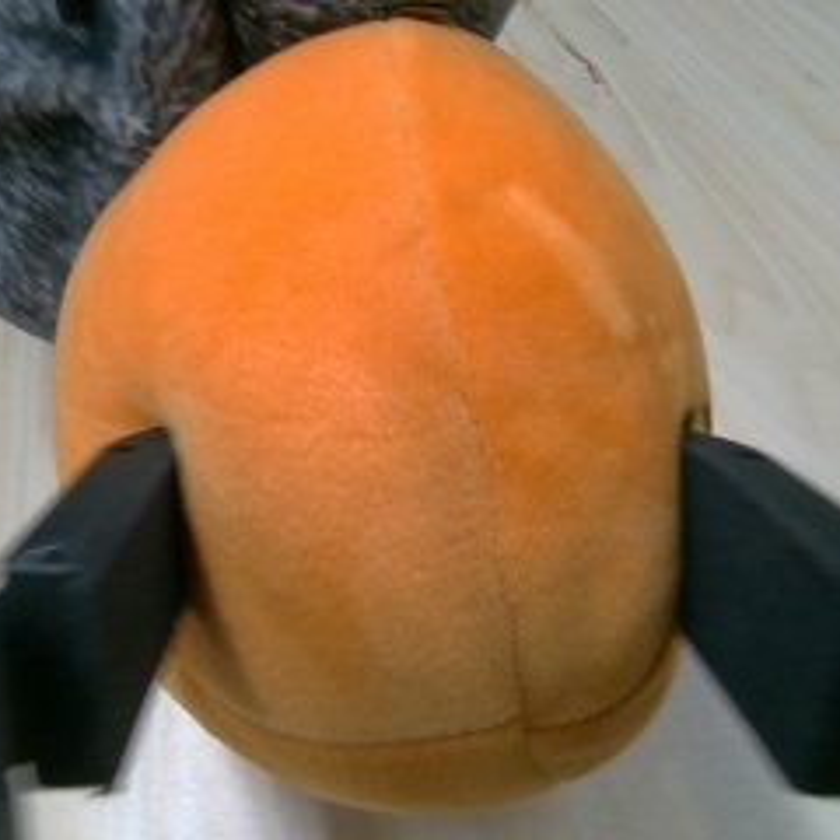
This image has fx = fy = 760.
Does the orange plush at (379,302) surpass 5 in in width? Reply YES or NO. NO
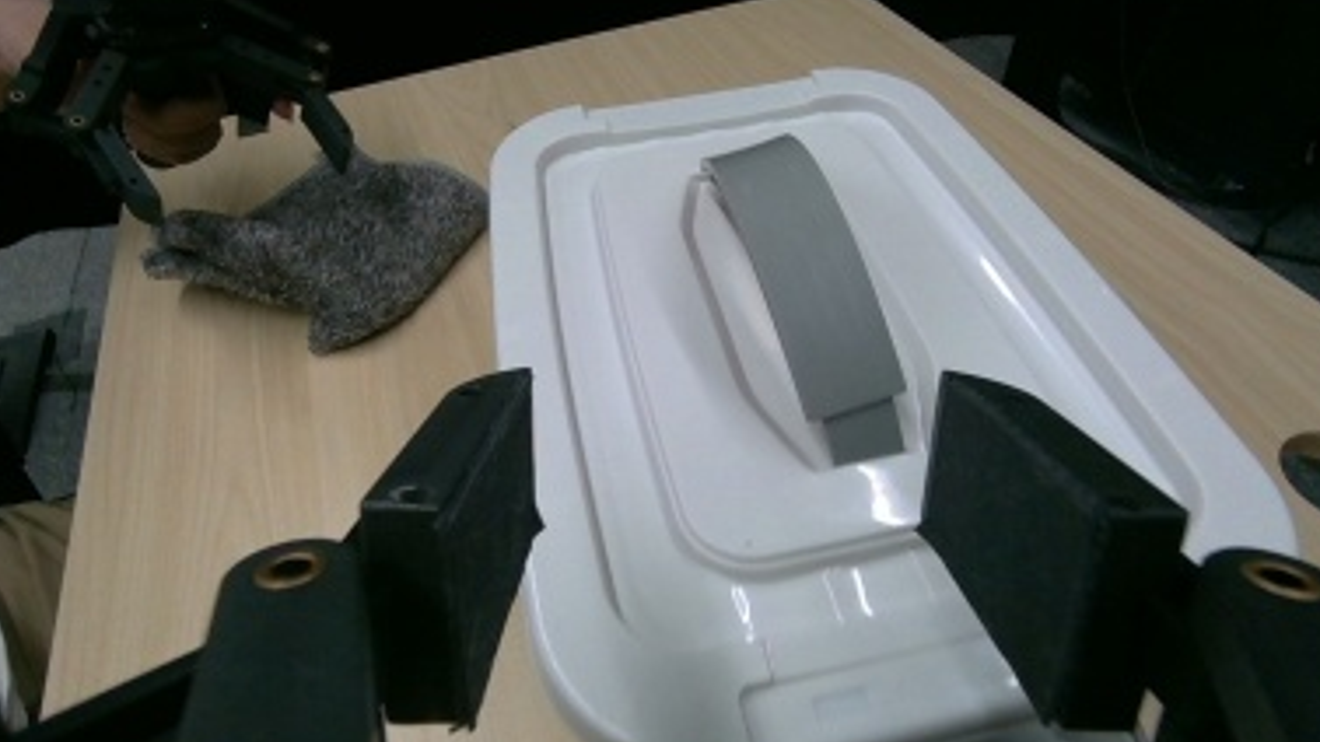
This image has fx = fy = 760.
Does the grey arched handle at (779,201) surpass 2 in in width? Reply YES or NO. NO
